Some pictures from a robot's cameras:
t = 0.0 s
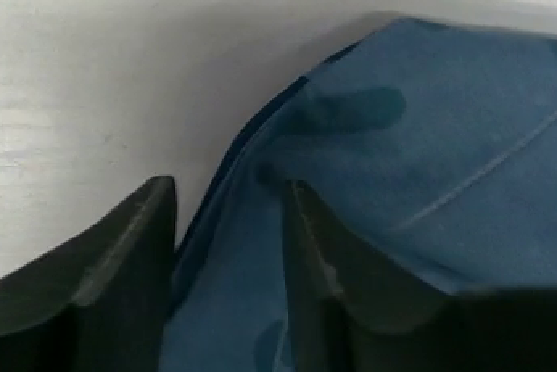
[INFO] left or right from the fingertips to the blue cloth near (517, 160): Right
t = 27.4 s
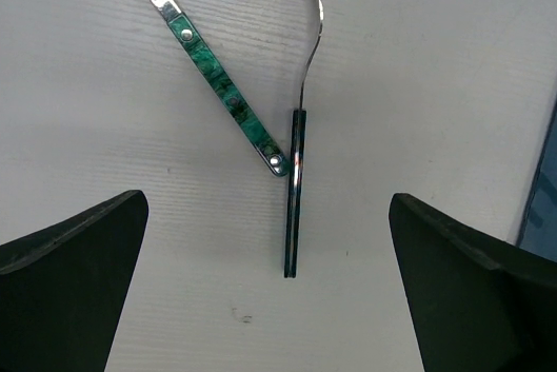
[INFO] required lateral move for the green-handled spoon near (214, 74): Left
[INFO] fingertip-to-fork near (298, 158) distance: 11 cm
